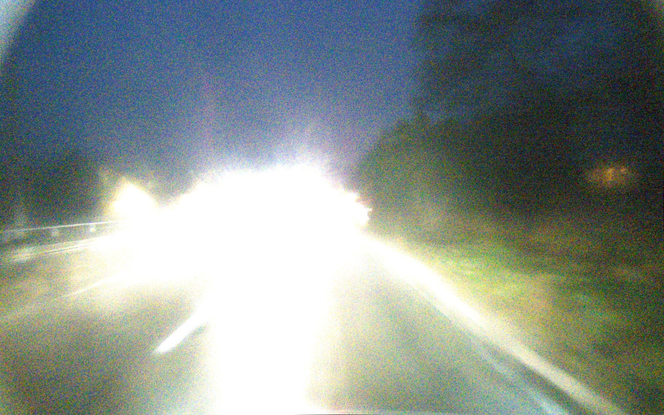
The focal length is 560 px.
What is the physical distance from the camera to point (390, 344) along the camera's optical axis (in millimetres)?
6108

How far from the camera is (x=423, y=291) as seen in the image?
9607 mm

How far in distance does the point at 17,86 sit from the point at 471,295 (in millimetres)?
12423

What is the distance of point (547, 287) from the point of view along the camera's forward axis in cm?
837

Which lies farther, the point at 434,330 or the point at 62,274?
the point at 62,274

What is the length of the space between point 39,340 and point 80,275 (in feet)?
21.6

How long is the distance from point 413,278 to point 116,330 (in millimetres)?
6265

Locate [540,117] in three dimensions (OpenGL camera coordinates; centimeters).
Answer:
(706, 287, -1941)

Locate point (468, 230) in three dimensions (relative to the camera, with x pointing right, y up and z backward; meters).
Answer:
(5.60, -1.07, -23.88)

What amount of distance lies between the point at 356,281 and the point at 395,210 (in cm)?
3175

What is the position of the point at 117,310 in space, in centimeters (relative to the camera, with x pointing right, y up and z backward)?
(-325, -149, -826)

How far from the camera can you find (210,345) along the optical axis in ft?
20.0

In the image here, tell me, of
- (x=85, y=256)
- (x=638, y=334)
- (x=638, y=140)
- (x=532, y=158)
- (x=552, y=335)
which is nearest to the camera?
(x=552, y=335)

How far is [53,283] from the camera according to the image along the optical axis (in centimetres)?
1136

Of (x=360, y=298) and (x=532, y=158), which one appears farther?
(x=532, y=158)

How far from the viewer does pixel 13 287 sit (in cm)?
1053

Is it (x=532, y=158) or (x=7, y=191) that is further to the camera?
(x=532, y=158)

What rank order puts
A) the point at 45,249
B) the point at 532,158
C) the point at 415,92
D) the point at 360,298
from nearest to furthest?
the point at 360,298 → the point at 45,249 → the point at 532,158 → the point at 415,92

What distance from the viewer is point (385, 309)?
799 centimetres

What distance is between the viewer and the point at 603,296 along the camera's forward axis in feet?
25.4

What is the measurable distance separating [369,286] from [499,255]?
4.31 metres

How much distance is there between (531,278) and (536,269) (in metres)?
1.66

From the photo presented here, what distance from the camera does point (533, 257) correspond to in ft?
41.8
